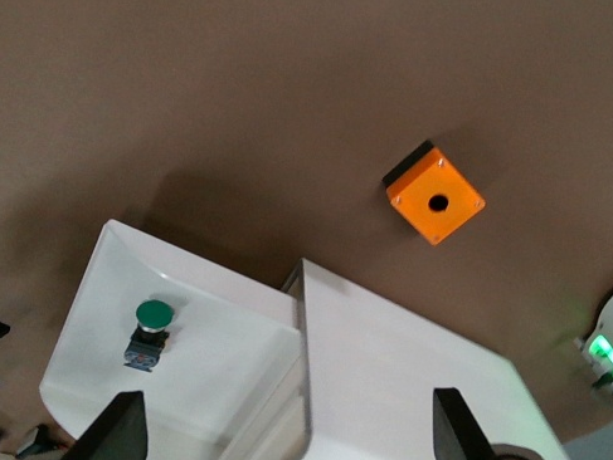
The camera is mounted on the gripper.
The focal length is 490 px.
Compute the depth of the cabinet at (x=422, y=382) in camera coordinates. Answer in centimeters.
Approx. 51.9 cm

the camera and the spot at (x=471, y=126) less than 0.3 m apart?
No

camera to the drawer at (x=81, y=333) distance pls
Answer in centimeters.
Approx. 58.8 cm

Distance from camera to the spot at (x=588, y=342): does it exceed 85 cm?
No

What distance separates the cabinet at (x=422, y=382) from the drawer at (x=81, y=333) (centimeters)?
Approx. 40.0 cm

